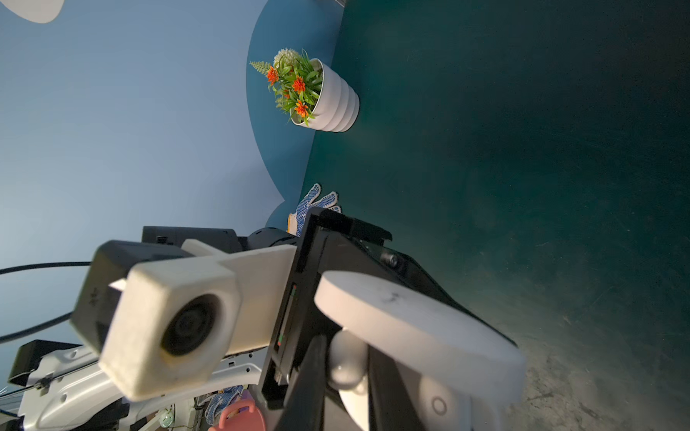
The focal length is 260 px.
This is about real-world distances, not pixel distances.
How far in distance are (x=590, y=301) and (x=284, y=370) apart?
30.8 cm

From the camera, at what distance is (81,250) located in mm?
534

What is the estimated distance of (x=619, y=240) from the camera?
257mm

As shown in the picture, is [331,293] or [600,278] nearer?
[331,293]

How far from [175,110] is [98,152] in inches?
6.48

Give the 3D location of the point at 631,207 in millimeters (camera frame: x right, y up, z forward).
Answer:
(271, 8, 253)

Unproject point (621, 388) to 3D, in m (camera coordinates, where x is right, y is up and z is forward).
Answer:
(0.249, -0.146, 0.251)

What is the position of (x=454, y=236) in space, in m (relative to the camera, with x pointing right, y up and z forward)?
(0.157, -0.026, 0.380)

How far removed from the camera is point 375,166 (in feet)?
1.685

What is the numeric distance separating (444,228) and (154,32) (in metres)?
0.647

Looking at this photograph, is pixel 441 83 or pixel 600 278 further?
pixel 441 83

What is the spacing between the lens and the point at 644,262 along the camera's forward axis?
24.5cm

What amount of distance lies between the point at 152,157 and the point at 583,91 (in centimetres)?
73.6

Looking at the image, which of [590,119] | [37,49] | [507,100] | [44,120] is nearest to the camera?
[590,119]

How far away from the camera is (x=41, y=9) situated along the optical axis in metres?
0.395

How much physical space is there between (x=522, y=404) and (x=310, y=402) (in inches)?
13.74

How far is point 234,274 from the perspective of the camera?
0.090 meters

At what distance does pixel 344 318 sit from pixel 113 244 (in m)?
0.084

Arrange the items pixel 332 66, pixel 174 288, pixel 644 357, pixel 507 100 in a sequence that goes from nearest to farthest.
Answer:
1. pixel 174 288
2. pixel 644 357
3. pixel 507 100
4. pixel 332 66

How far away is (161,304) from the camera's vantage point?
0.071 metres

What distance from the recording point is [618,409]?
25.2cm

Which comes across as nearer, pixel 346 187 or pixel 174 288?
pixel 174 288

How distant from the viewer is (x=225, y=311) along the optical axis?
0.291 feet
